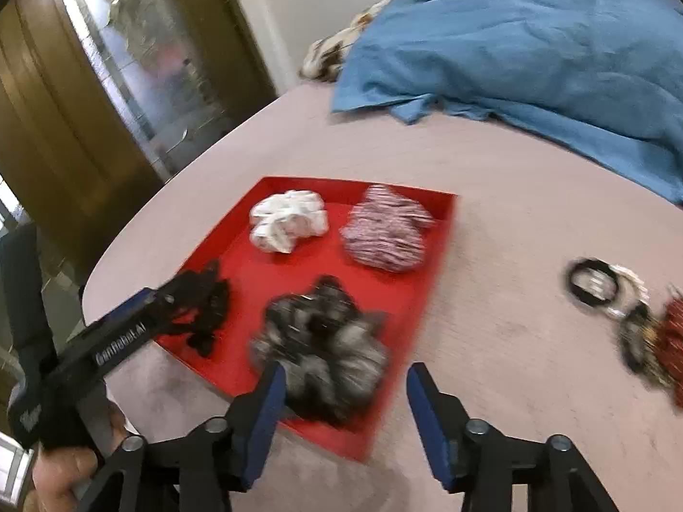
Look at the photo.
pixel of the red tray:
405,305
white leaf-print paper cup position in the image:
Can't see any white leaf-print paper cup
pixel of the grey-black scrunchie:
321,344
